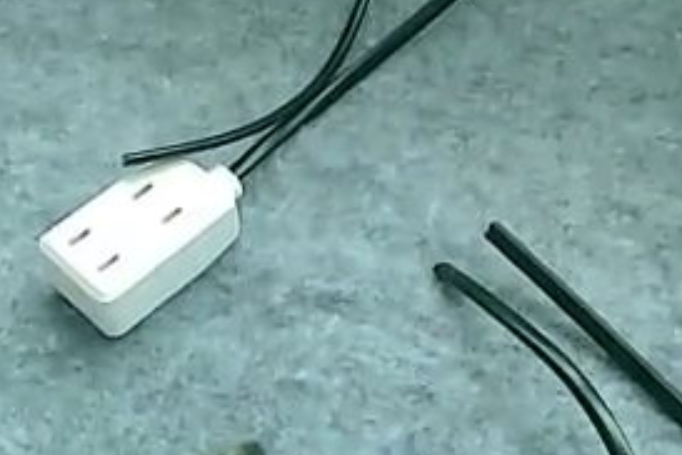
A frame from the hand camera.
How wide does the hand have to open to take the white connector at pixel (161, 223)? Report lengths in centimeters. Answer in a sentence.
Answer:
Measured across, the white connector at pixel (161, 223) comes to 3.4 cm.
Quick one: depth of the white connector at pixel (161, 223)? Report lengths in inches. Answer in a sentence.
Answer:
Along the camera's viewing axis, the white connector at pixel (161, 223) is 11.8 in out.
